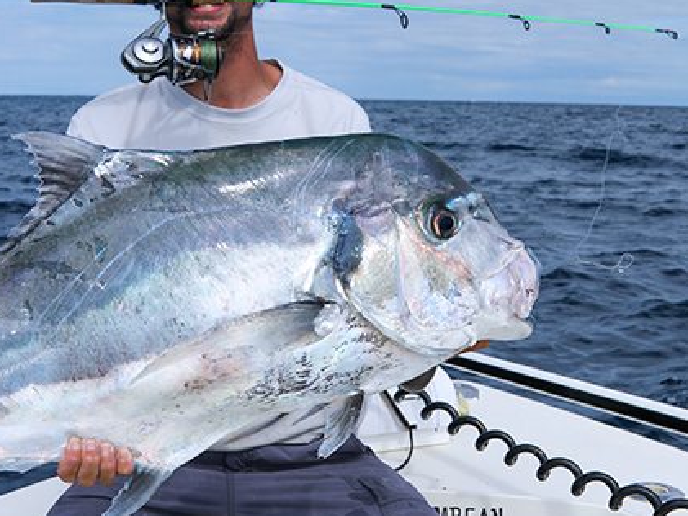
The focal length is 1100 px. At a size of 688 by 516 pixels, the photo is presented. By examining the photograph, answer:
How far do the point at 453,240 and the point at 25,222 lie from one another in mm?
947

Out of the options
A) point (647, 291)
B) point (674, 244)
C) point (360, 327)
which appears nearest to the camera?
point (360, 327)

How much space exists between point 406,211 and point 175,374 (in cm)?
58

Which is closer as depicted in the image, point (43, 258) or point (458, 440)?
point (43, 258)

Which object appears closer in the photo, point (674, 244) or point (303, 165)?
point (303, 165)

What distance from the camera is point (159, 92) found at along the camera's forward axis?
347cm

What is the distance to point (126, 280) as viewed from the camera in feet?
7.53

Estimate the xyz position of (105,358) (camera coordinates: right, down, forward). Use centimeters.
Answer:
(-50, 21, 227)

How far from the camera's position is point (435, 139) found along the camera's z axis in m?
38.7

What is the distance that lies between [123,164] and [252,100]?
1100 millimetres

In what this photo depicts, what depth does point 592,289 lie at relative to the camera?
13.4 meters

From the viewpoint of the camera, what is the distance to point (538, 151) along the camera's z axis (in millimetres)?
35758

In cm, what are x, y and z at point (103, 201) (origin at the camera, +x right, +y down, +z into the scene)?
(-53, -12, 240)

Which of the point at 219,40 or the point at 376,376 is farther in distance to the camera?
the point at 219,40

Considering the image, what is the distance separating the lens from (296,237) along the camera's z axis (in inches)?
89.5

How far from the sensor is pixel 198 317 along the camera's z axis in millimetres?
2239

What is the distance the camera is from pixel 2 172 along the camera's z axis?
27.1 meters

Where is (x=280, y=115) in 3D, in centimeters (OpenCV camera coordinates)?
(-20, -44, 338)

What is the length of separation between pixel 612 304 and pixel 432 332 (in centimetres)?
1072

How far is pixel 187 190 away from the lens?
2362 millimetres

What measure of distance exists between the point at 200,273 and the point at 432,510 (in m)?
1.11

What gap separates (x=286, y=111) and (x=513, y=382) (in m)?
1.53

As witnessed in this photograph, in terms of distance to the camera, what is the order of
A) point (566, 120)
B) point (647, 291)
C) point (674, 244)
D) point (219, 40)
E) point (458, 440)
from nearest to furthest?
point (219, 40) < point (458, 440) < point (647, 291) < point (674, 244) < point (566, 120)
